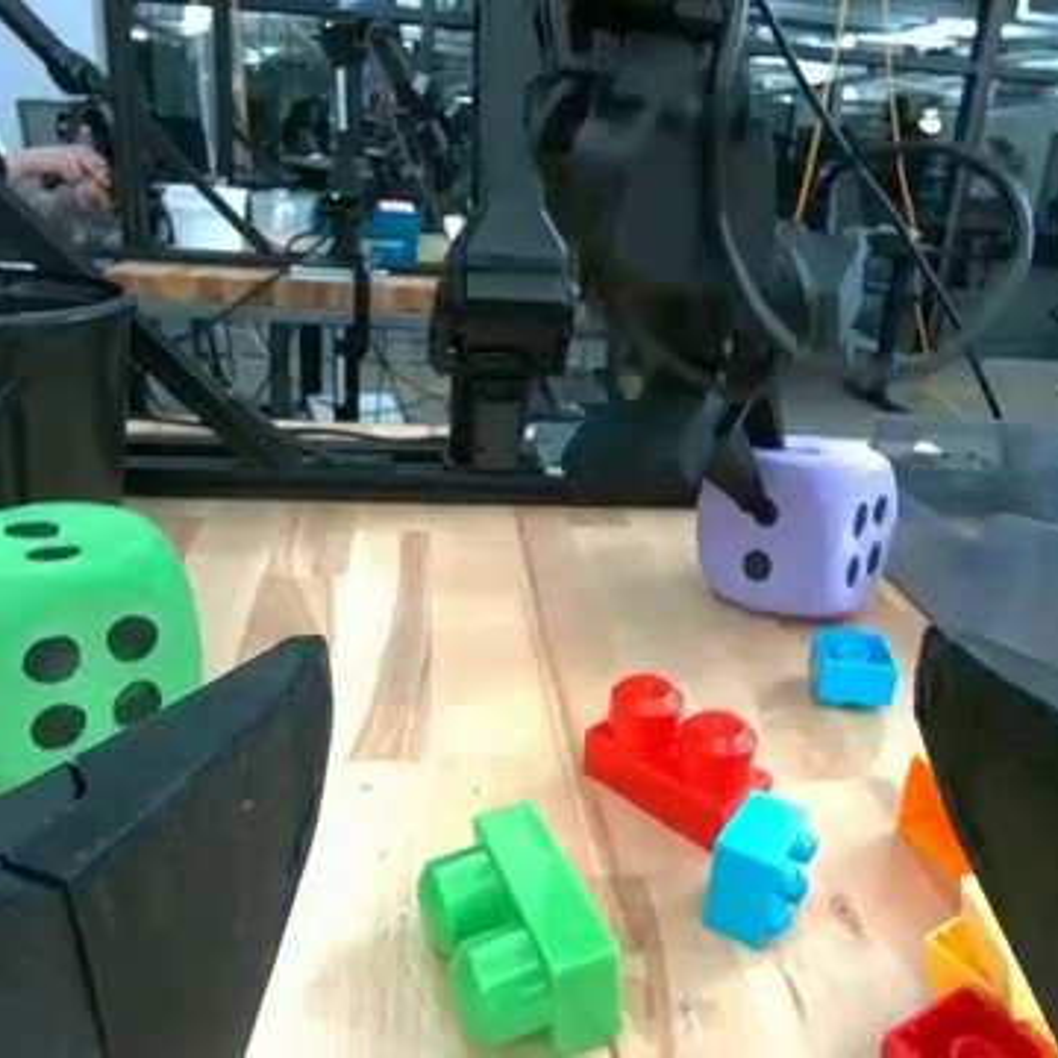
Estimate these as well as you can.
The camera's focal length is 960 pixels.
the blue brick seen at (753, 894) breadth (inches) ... 1.1
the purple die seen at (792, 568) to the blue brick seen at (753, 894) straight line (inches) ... 9.0
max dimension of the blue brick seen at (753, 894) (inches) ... 1.7
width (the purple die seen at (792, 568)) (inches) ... 3.9
